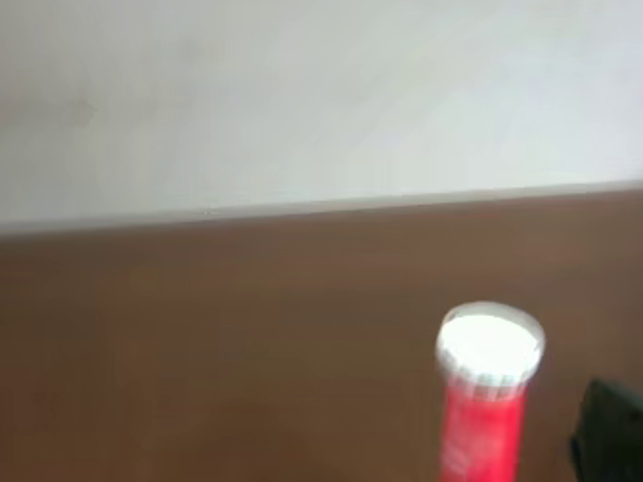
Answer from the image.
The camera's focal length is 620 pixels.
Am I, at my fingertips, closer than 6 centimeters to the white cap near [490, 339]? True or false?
false

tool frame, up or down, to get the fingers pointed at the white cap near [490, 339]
down

